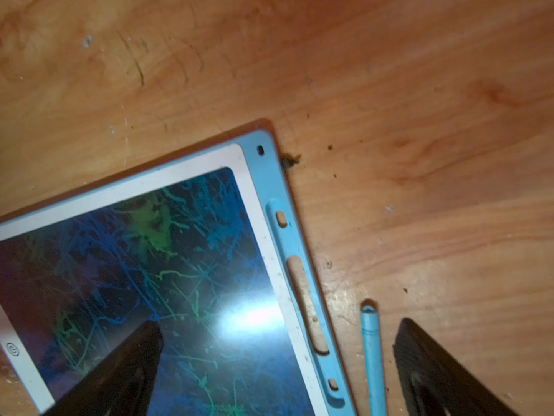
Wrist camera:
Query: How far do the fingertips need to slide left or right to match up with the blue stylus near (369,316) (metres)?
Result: right: 0.045
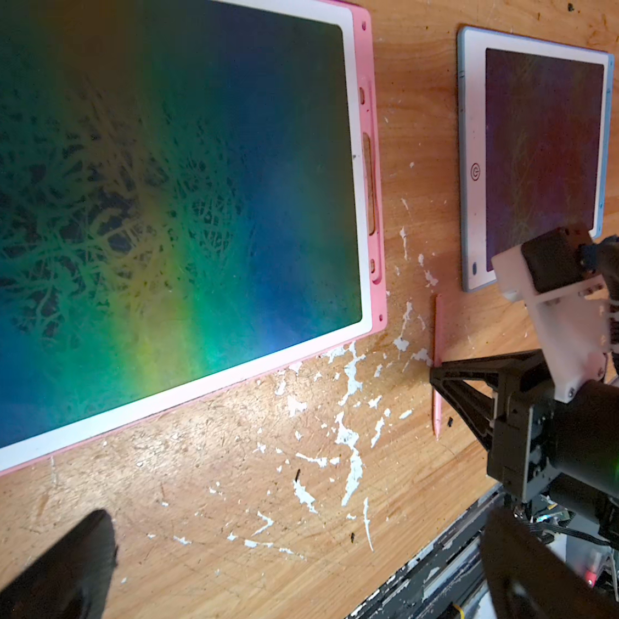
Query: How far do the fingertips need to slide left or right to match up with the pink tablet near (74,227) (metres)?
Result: left: 0.094
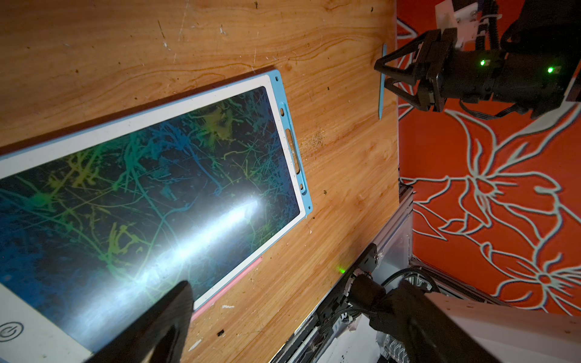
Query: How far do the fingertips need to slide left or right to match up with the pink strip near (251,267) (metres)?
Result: left: 0.053
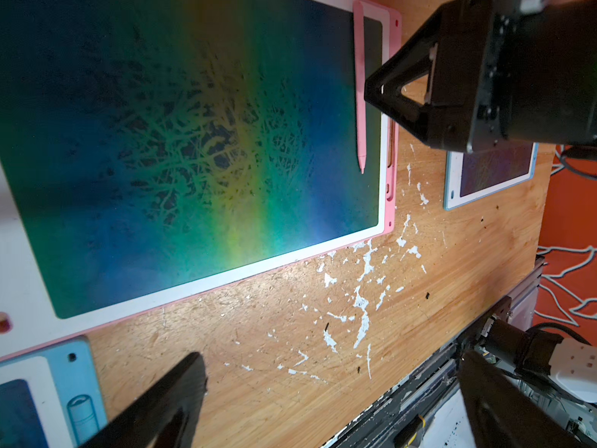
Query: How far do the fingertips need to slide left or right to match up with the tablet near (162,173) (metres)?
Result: left: 0.097
